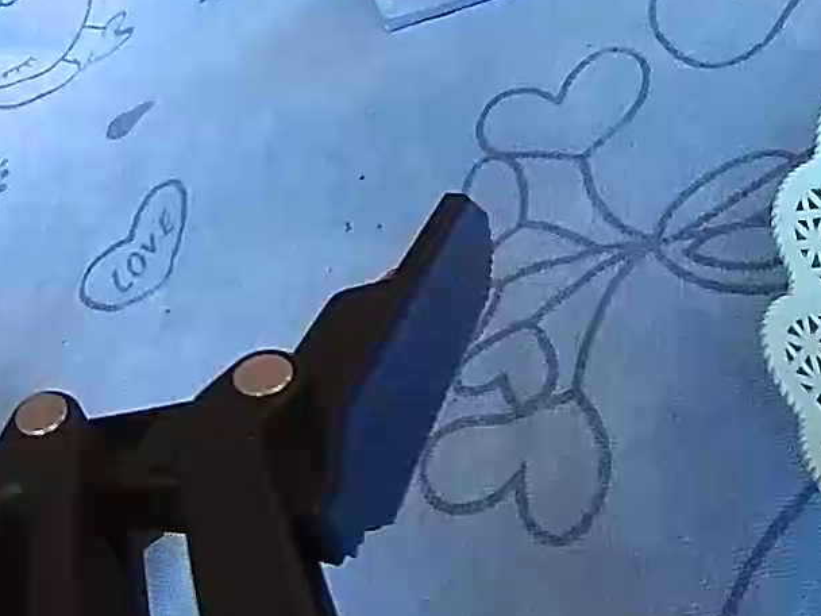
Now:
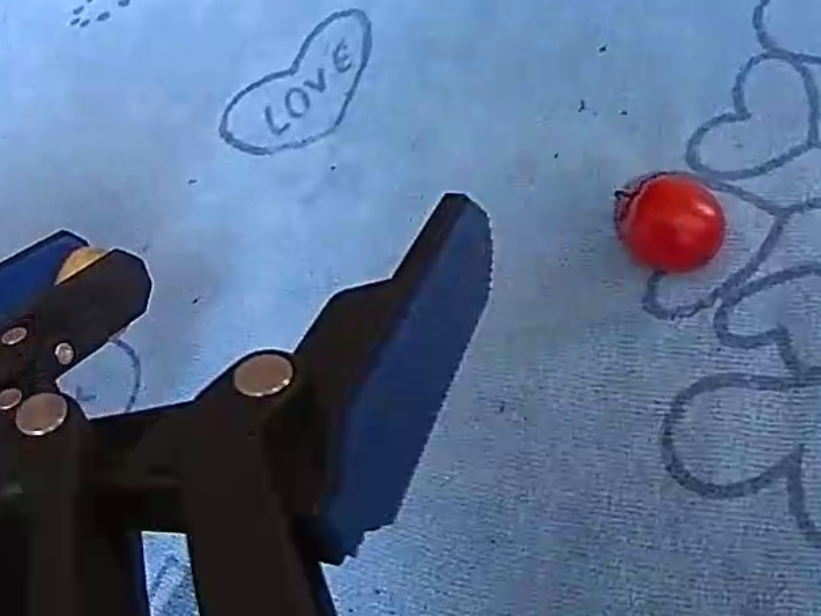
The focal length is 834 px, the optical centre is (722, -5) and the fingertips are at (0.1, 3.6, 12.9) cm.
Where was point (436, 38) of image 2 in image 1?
[238, 192]
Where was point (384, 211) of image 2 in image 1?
[208, 339]
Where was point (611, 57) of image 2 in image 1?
[368, 183]
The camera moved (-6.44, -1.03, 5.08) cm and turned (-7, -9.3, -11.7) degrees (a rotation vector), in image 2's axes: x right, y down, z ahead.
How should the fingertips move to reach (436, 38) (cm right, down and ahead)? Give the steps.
In image 1: (238, 192)
Lens distortion: too large to triangulate
Depth ≈ 31.8 cm
Right of the camera ≈ -11.4 cm
Down from the camera ≈ 1.7 cm
From the fingertips = (right, down, depth) - fingertips = (-11.4, 1.7, 31.8) - (0.1, 3.6, 12.9) = (-11.5, -1.9, 18.9) cm
Between the fingers? no
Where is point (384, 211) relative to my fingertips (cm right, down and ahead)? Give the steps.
In image 1: (208, 339)
Lens distortion: too large to triangulate
Depth ≈ 25.1 cm
Right of the camera ≈ -11.1 cm
Down from the camera ≈ 7.1 cm
From the fingertips = (right, down, depth) - fingertips = (-11.1, 7.1, 25.1) - (0.1, 3.6, 12.9) = (-11.2, 3.5, 12.2) cm
Between the fingers? no
